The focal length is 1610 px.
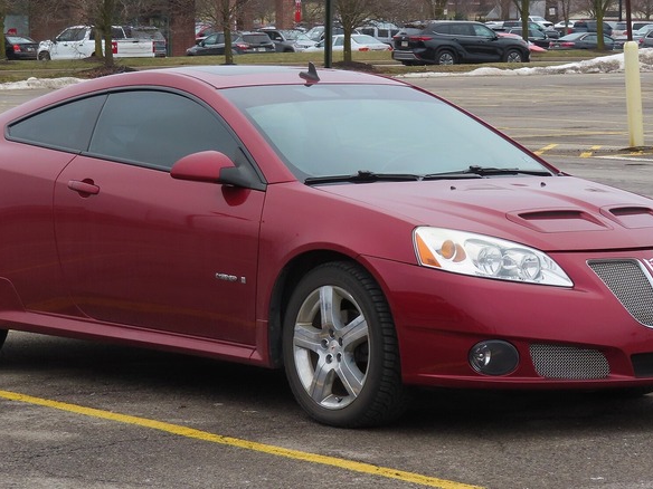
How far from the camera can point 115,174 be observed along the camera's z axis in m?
6.90

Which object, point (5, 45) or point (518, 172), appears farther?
point (5, 45)

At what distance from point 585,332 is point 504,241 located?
1.41 feet

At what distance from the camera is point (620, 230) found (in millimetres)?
5955

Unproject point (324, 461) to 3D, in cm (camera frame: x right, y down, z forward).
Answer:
(-1, 75, 552)

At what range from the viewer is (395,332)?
584 cm

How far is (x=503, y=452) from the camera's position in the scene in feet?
18.5

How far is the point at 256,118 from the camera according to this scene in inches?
262

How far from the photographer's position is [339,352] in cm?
603

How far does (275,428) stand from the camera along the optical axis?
20.0 ft

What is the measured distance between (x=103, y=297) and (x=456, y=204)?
176cm

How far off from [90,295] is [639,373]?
2.49m

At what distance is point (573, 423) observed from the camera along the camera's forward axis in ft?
20.2

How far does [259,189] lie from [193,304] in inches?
22.6

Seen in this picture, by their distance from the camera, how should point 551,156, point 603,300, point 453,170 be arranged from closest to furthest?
1. point 603,300
2. point 453,170
3. point 551,156

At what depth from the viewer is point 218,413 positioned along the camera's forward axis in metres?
6.41

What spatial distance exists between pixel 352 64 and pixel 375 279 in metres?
46.3

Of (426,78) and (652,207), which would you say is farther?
(426,78)

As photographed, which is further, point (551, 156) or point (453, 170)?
point (551, 156)

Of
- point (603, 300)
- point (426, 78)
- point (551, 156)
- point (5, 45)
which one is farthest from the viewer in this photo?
point (5, 45)

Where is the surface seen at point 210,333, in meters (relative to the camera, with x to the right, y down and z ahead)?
(-0.47, 0.36, 6.53)

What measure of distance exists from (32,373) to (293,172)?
1850 millimetres

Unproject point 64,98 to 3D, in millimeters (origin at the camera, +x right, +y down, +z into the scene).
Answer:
(-1222, -680, 7481)
